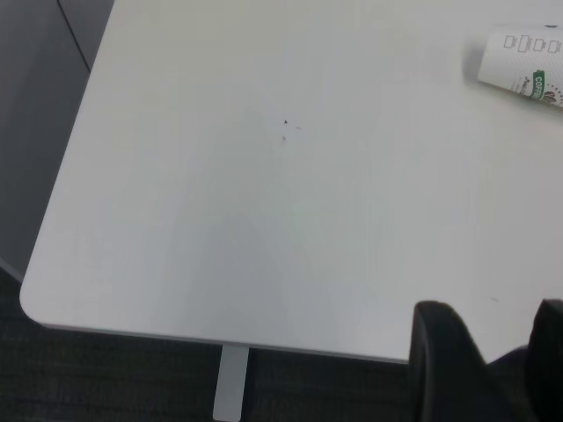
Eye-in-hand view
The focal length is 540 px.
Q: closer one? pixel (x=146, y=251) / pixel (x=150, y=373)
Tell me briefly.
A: Pixel (x=146, y=251), by the look of it.
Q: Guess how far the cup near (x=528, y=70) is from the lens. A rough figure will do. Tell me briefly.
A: Looks like 53 cm.
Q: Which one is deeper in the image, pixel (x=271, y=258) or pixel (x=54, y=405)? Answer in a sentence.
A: Pixel (x=54, y=405) is deeper.
